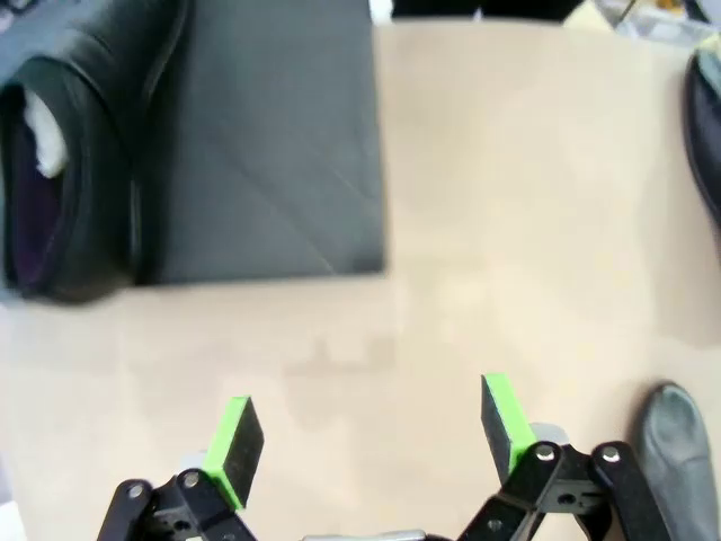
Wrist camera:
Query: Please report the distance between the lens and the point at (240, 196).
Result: 224 millimeters
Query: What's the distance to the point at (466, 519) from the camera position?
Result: 262 millimeters
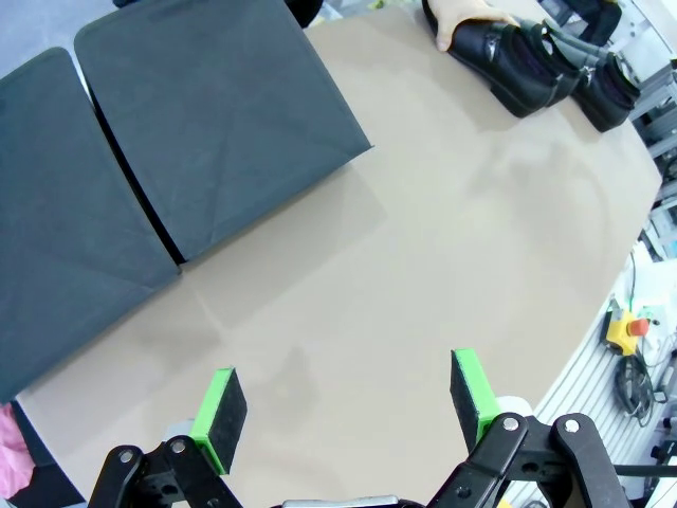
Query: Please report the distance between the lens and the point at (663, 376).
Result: 718 millimeters
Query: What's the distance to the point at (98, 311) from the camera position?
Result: 265 millimeters
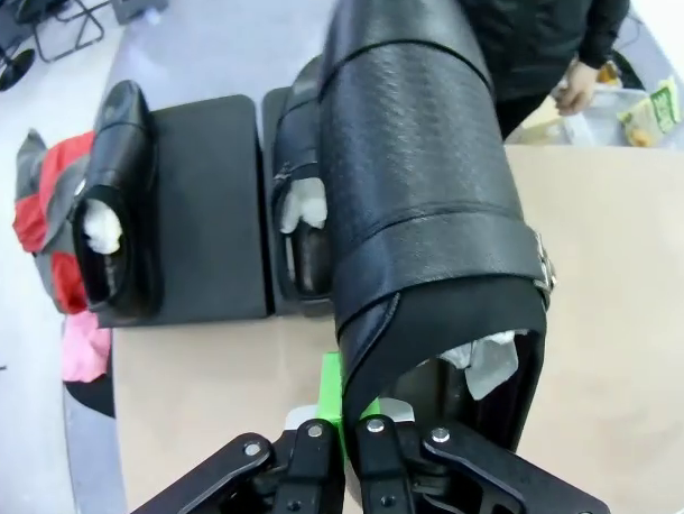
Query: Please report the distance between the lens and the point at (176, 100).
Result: 1697 millimeters
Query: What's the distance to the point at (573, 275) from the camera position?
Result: 484 millimeters
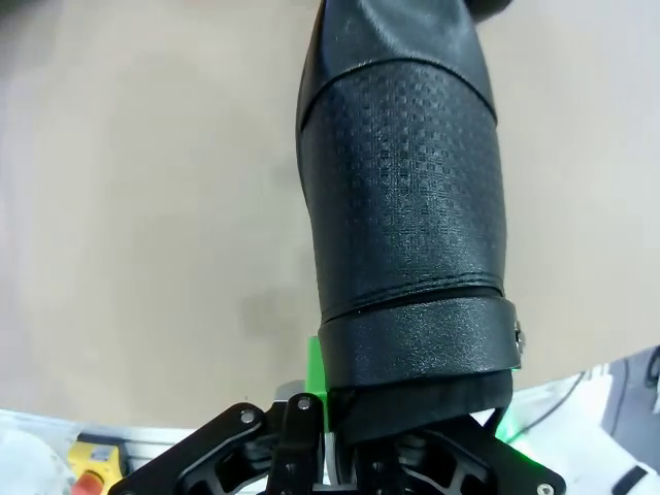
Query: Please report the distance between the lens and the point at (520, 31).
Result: 244 millimeters
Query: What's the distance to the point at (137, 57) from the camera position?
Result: 221 millimeters
